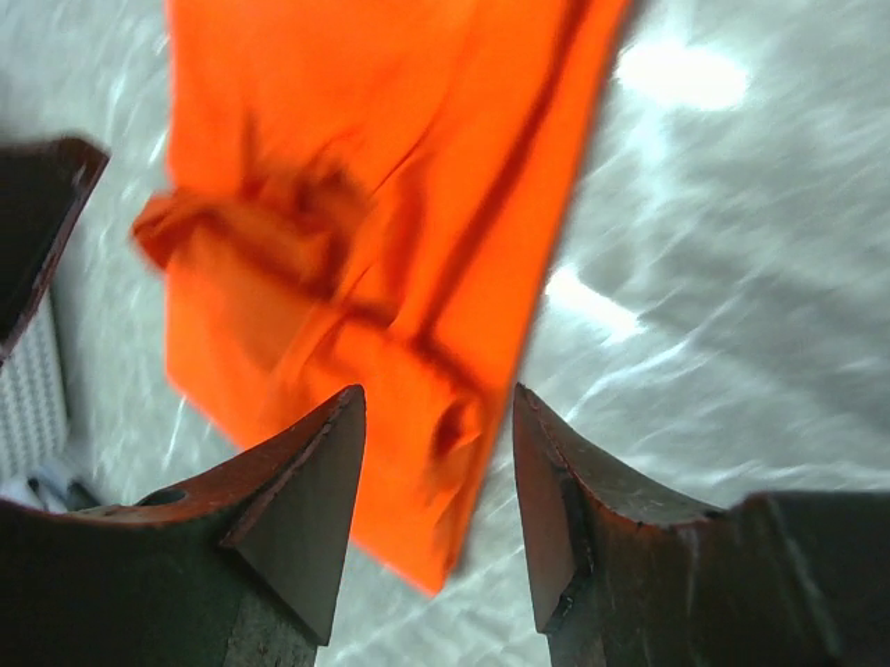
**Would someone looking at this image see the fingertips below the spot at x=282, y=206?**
Yes.

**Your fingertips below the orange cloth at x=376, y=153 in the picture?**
Yes.

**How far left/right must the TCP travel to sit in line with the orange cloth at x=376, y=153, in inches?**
Just about 0.9 in to the left.

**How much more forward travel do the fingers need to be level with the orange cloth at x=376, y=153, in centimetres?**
About 9.1 cm, forward only.

